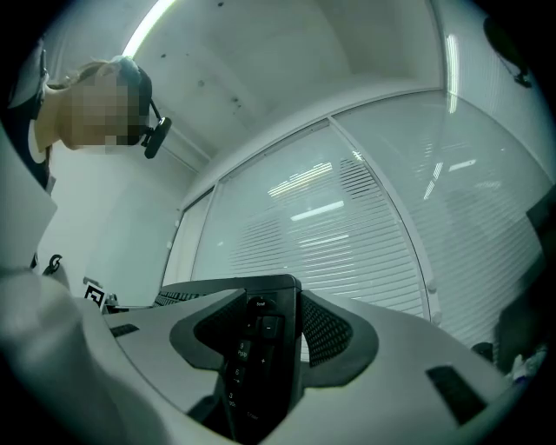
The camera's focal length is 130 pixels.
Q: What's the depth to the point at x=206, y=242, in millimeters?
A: Around 913 mm.
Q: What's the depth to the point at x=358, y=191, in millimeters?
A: Around 468 mm.
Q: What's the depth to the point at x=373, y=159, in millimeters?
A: Around 470 mm.
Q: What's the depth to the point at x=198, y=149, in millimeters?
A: Around 1855 mm.
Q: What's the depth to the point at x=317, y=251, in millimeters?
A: Around 456 mm.
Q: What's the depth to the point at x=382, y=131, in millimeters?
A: Around 491 mm.
